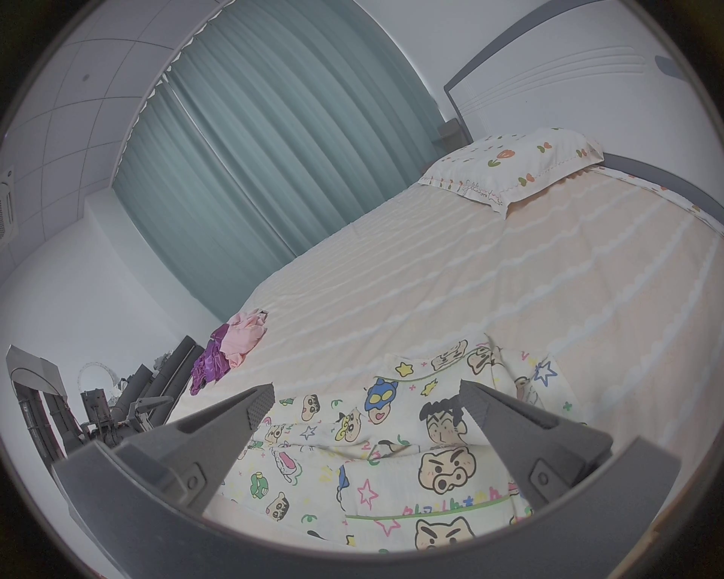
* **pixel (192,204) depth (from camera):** 1.45 m
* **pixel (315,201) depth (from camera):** 1.49 m
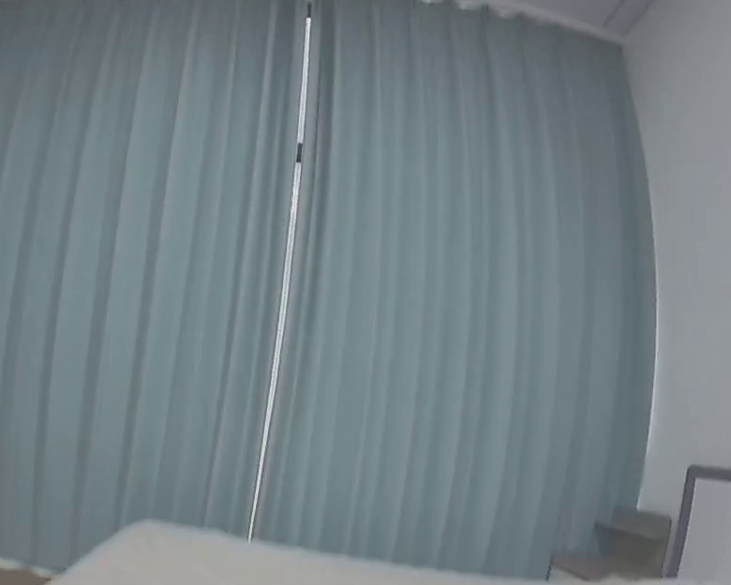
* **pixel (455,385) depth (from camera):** 1.95 m
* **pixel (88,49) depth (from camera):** 2.05 m
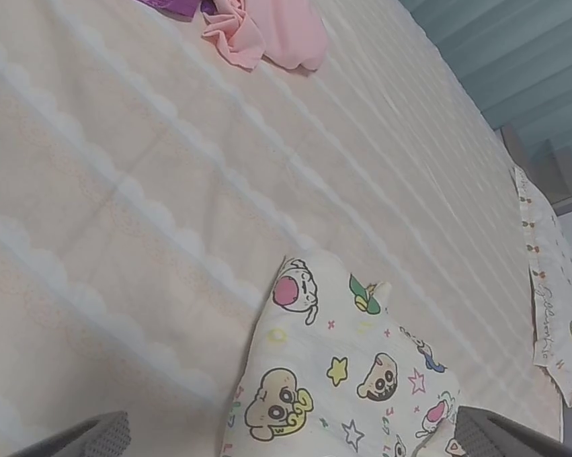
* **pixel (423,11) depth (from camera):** 1.27 m
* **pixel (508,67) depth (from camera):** 1.30 m
